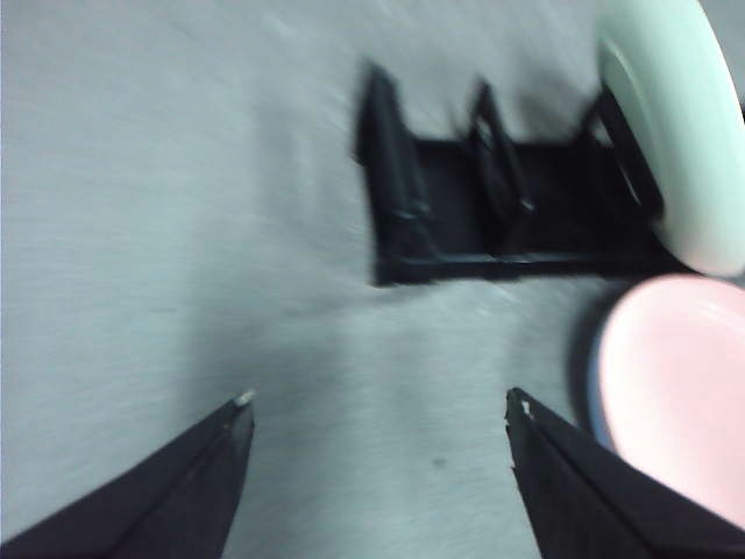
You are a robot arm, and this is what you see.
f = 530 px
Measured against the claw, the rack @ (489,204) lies right.
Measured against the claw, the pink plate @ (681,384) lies right.
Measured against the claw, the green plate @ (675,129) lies right.
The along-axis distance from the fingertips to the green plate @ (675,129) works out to 17.9cm.
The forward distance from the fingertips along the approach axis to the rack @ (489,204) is 26.2cm.
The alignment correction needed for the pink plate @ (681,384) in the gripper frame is 19.4cm right and 11.4cm down.
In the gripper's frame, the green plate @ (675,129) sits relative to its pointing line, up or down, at 4.8cm up.
